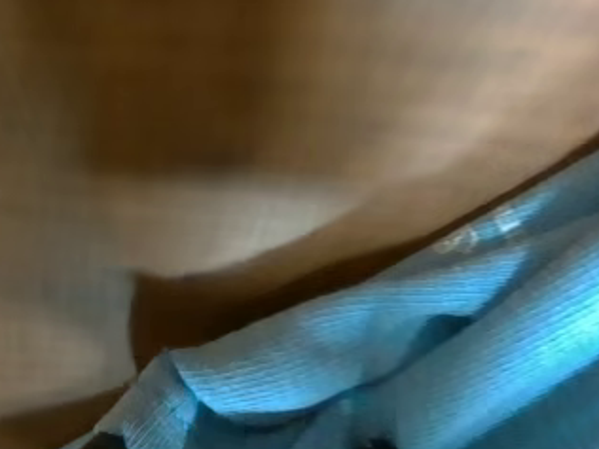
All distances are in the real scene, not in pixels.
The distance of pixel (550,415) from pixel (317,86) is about 0.06 m.
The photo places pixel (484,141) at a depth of 0.09 m.
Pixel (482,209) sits 0.09 m from the camera.
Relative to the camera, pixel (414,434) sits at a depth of 0.09 m.
